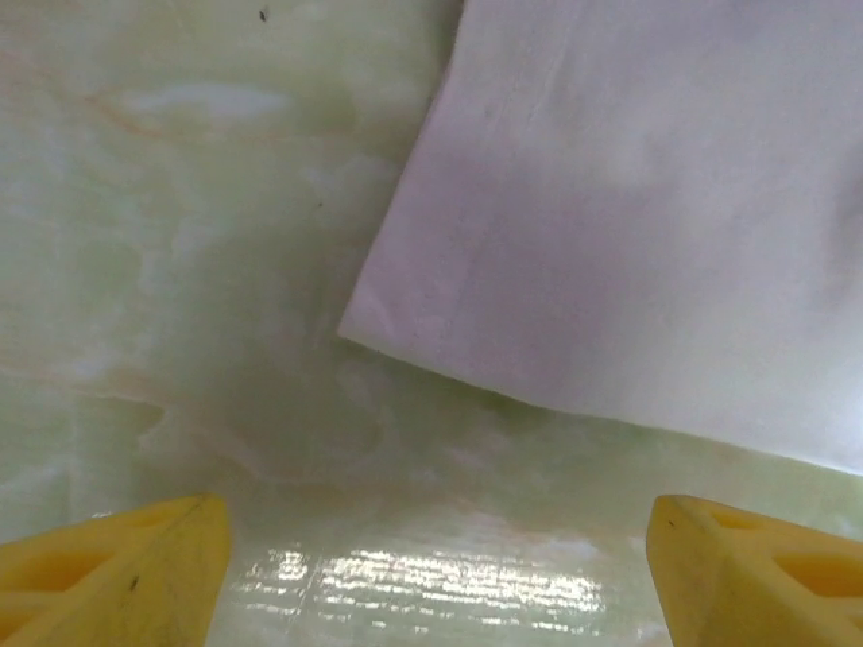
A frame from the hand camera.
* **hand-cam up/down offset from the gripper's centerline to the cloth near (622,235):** Up by 3 centimeters.
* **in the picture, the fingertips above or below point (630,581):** Above.
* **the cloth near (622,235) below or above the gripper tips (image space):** Above.
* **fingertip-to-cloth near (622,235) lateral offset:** Right by 4 centimeters.
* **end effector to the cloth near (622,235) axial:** 5 centimeters.
